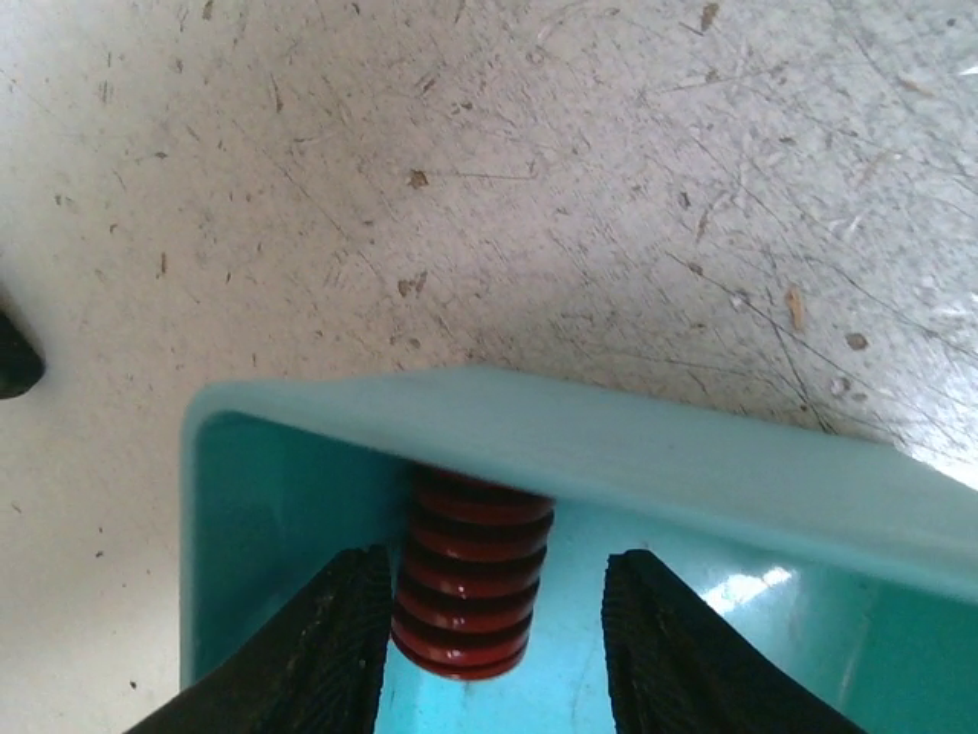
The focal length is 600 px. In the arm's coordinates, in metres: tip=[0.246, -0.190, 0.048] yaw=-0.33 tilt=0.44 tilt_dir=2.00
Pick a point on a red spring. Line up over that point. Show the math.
Red spring: pixel (477, 543)
Going straight down, the gripper lands at: (515, 566)
Offset right in the picture ~ -0.005 m
Offset up in the picture ~ 0.005 m
Picture right, in the arm's axes = (cos(yaw), sin(yaw)) = (cos(-0.33), sin(-0.33)) = (0.946, -0.324)
Picture up, in the arm's axes = (-sin(yaw), cos(yaw)) = (0.324, 0.946)
Move = offset right * picture right + offset up * picture up = -0.005 * (0.946, -0.324) + 0.005 * (0.324, 0.946) = (-0.003, 0.006) m
Target = tip + move = (0.246, -0.190) + (-0.003, 0.006) = (0.243, -0.184) m
Length of the move = sqrt((-0.003)**2 + 0.006**2) = 0.007 m
Lined up before the move (within 0.02 m)? 0.007 < 0.02, so yes
